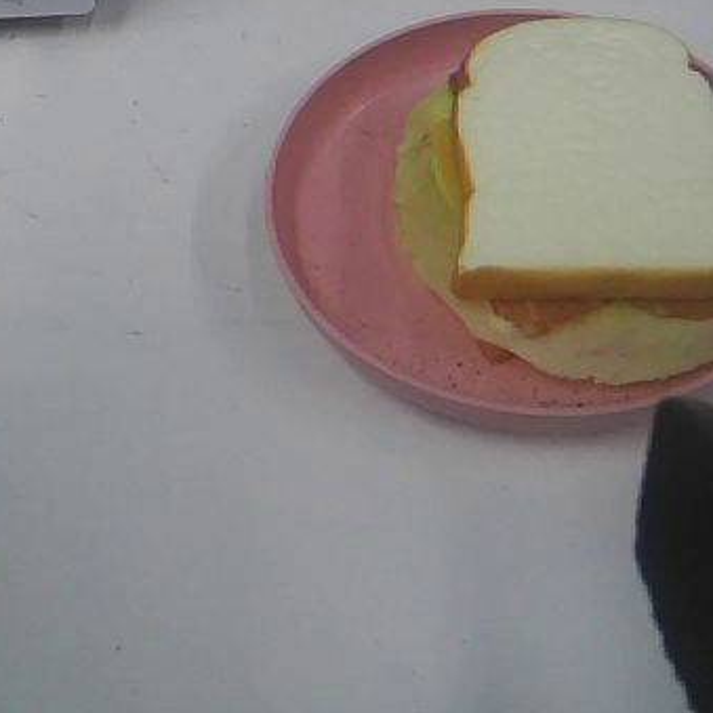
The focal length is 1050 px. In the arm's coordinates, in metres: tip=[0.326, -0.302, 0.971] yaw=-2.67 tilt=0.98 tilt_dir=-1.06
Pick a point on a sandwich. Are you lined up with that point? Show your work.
Sandwich: pixel (596, 175)
Spot straight below the gripper: below the image
Error right in the image ≈ 0.099 m
Error up in the image ≈ 0.187 m
Image right, in the arm's axes = (cos(yaw), sin(yaw)) = (cos(-2.67), sin(-2.67)) = (-0.891, -0.454)
Image up, in the arm's axes = (-sin(yaw), cos(yaw)) = (0.454, -0.891)
Move = error right × image right + error up × image up = 0.099 × (-0.891, -0.454) + 0.187 × (0.454, -0.891) = (-0.003, -0.212) m
Target = tip + move = (0.326, -0.302) + (-0.003, -0.212) = (0.323, -0.514) m
Distance to move = √((-0.003)² + (-0.212)²) = 0.212 m
Lined up (within 0.02 m)? 0.212 ≥ 0.02, so no
